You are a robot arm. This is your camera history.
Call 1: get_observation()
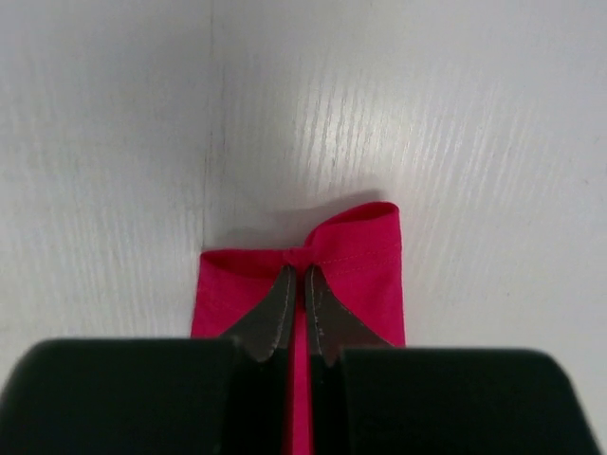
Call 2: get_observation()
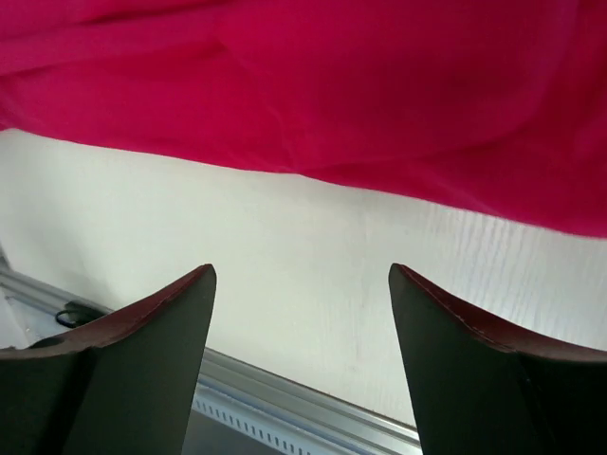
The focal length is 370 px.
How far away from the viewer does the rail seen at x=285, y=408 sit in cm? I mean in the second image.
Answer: roughly 40.8 cm
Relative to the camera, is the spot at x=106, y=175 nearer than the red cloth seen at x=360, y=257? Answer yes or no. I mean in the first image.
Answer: yes
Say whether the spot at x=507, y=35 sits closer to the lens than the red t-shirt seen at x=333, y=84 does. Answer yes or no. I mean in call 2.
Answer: yes
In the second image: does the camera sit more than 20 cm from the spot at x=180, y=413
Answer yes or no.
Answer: no
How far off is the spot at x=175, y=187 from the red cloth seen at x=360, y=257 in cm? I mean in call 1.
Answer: roughly 8.4 cm
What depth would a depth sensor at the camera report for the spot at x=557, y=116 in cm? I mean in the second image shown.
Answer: roughly 17.6 cm
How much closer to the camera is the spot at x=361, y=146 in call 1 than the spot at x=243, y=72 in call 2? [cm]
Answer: 10.0 cm
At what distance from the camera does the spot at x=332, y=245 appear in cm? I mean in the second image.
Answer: roughly 28.8 cm
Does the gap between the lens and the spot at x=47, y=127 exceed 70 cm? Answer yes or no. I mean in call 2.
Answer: no
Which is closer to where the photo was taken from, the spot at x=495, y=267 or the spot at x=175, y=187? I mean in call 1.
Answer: the spot at x=175, y=187
